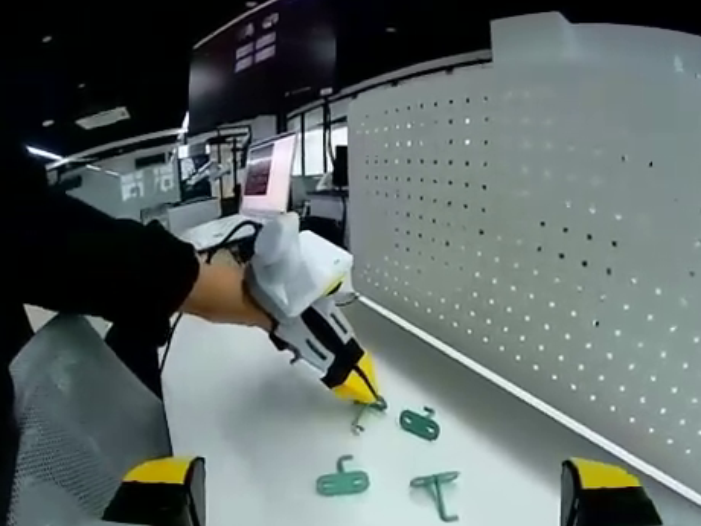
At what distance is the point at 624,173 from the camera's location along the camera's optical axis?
19.0cm

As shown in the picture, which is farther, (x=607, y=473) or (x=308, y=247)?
(x=308, y=247)

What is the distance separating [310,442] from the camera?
0.281 meters

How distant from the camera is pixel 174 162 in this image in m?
5.006

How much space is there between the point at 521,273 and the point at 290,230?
0.769 ft

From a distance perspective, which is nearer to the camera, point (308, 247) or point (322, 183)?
point (308, 247)

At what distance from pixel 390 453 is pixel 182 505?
9.74 inches

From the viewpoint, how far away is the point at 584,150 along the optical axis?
218 millimetres

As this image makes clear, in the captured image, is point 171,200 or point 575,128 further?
point 171,200

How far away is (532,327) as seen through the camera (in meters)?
0.299

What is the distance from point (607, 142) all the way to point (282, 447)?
0.415 metres

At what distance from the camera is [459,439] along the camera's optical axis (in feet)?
0.887

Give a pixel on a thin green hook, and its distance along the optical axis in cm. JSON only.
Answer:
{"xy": [360, 413], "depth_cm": 31.9}

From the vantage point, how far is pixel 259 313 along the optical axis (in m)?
0.284

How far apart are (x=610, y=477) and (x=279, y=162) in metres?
0.910

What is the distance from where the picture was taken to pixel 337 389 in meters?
0.296

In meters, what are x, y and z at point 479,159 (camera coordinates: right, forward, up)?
(0.139, 0.326, 0.119)

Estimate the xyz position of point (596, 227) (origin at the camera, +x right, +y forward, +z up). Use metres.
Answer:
(0.213, 0.223, 0.040)
